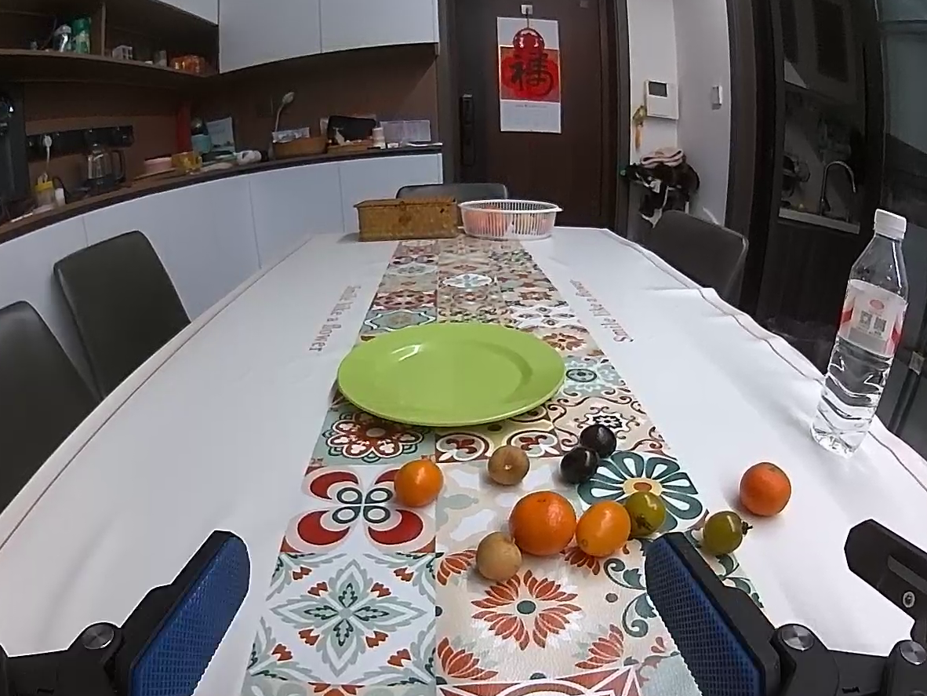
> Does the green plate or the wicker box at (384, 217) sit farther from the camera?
the wicker box
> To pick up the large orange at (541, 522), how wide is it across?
roughly 3.9cm
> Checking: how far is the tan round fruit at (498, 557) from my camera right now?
roughly 25.4cm
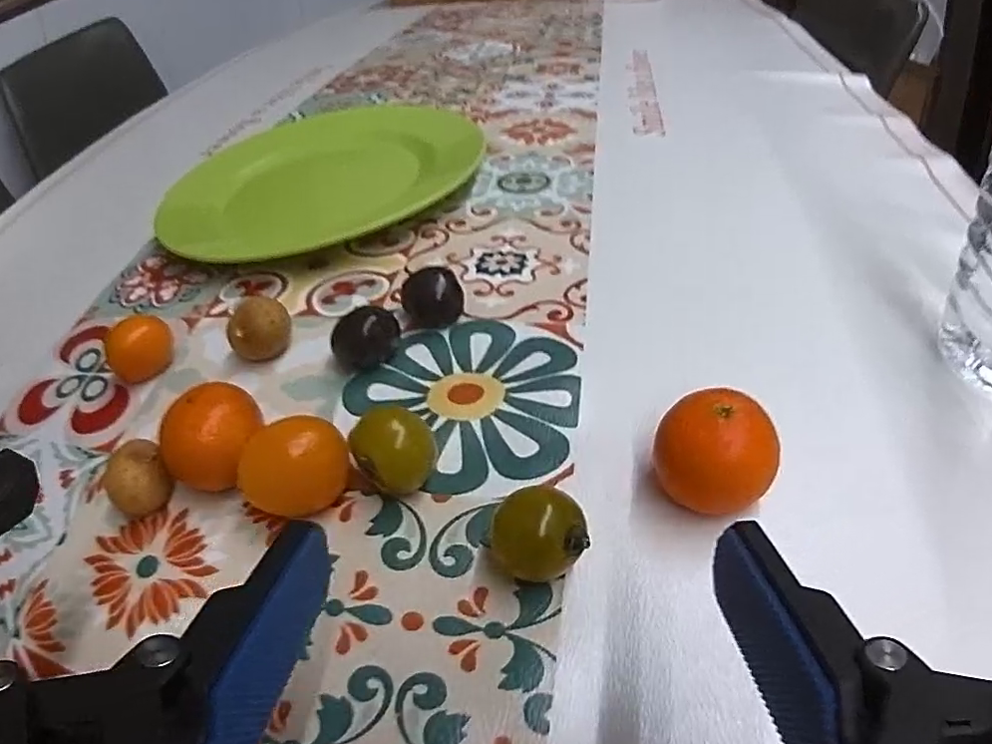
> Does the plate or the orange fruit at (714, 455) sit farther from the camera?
the plate
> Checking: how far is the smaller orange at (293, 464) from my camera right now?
roughly 18.2cm
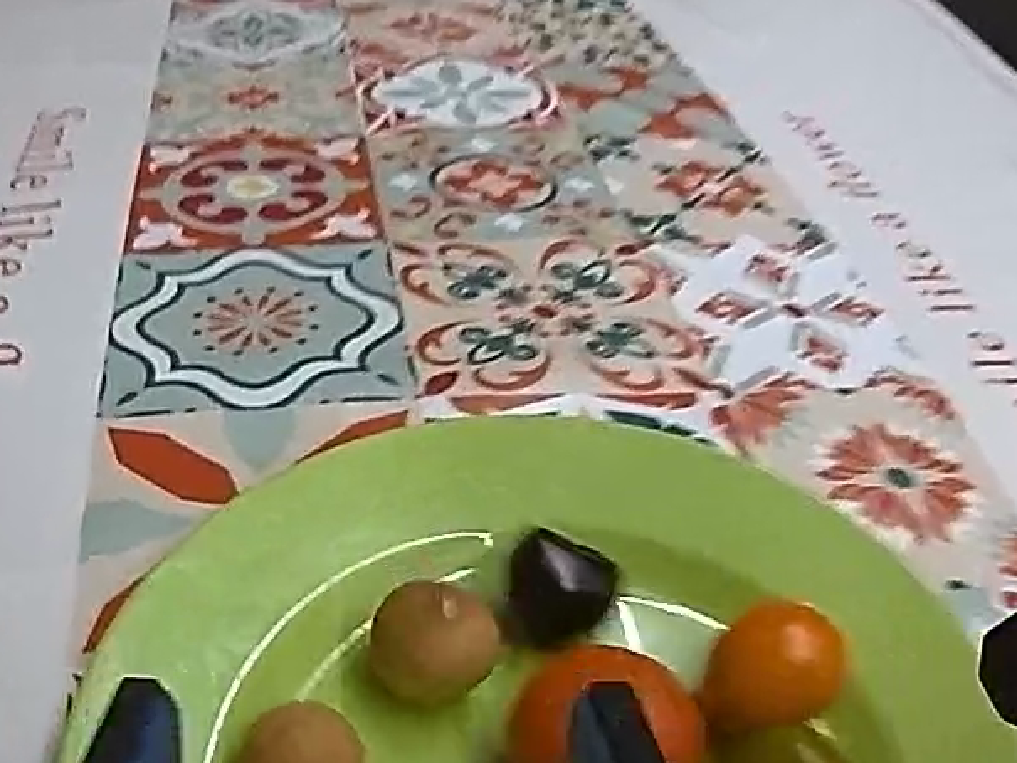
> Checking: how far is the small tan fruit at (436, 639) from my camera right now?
roughly 22.7cm
